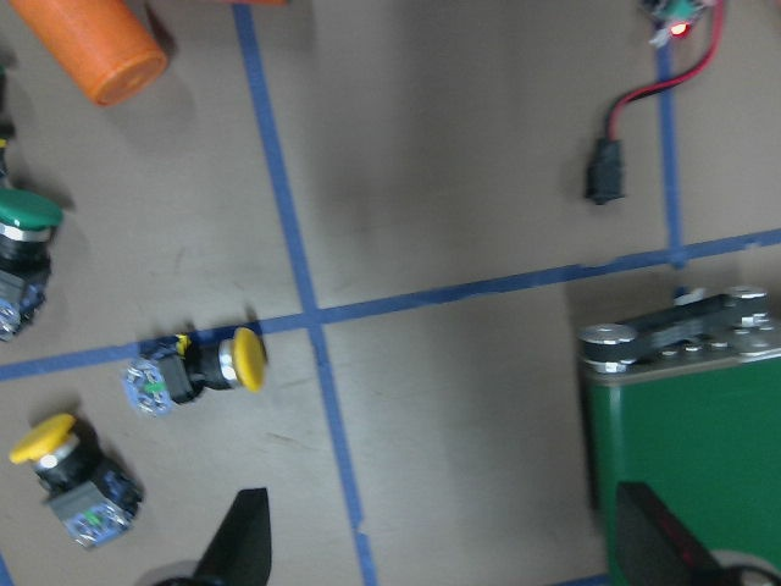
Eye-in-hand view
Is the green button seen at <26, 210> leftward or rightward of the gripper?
left
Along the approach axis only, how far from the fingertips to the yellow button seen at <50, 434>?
0.164 m
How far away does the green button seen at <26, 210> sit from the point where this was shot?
0.292 m
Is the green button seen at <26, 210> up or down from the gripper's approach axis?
up
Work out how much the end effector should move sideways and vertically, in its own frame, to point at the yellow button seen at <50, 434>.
left by 0.214 m, down by 0.043 m
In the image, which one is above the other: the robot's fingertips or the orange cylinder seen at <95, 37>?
the orange cylinder seen at <95, 37>
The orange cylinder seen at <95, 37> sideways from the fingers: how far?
left by 0.152 m
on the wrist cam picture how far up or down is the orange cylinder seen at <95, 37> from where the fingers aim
up by 0.165 m
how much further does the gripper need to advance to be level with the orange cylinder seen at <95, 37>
0.121 m
